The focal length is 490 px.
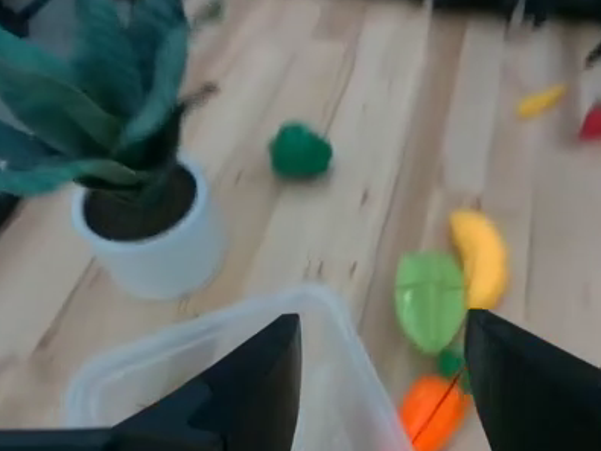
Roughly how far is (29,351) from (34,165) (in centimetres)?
16.9

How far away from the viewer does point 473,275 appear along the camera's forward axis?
35.9 cm

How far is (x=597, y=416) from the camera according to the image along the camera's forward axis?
0.188 ft

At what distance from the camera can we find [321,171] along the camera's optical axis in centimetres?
44.9

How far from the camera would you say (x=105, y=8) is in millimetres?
275

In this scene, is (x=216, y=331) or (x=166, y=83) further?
(x=216, y=331)

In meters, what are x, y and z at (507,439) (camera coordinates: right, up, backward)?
(0.036, -0.037, -0.081)

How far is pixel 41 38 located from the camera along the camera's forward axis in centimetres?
210.9

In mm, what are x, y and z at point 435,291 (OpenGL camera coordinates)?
(97, -47, -345)

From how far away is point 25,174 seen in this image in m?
0.213

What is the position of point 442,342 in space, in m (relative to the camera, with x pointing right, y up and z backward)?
(0.098, -0.080, -0.331)

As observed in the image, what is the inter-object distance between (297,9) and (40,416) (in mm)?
519

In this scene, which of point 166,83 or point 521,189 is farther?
point 521,189

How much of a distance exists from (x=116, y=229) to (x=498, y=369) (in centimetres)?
31.6

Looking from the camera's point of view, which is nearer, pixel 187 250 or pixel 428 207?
pixel 187 250

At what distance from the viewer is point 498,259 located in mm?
364

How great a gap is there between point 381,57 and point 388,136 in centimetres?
12.7

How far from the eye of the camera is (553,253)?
0.397 meters

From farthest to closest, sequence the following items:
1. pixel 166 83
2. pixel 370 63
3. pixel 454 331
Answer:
pixel 370 63, pixel 454 331, pixel 166 83

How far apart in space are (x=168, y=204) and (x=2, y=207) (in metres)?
0.189

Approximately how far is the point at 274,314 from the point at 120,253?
4.41 inches

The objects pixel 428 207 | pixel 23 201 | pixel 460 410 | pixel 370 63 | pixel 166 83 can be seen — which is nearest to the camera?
pixel 166 83

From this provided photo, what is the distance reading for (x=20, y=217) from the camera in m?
0.453
